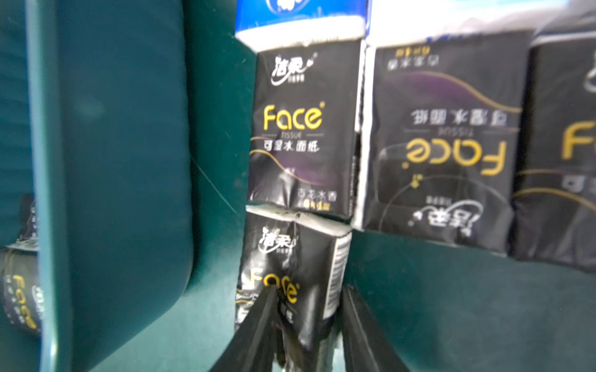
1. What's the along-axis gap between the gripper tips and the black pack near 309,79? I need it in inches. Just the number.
1.1
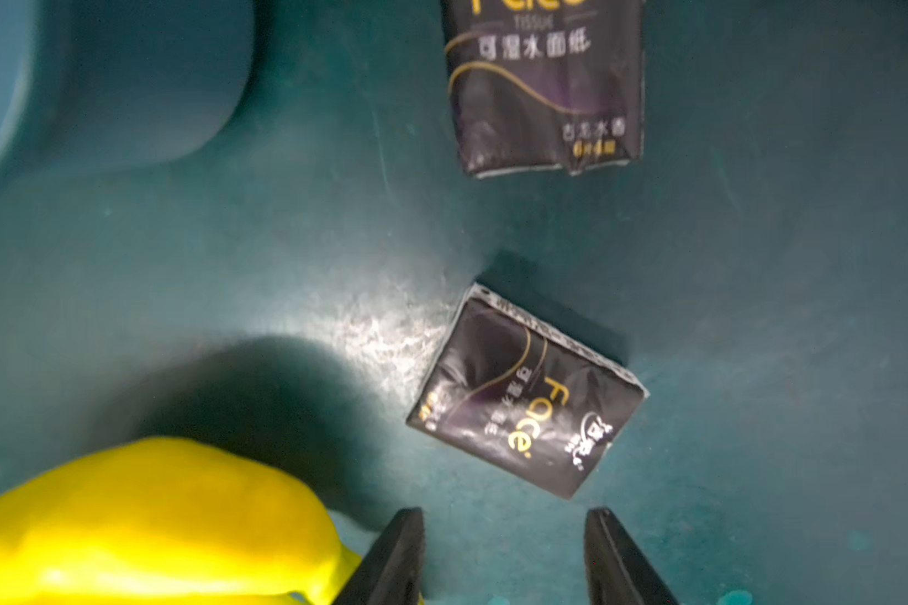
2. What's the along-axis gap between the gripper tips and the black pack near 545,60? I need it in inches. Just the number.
1.6
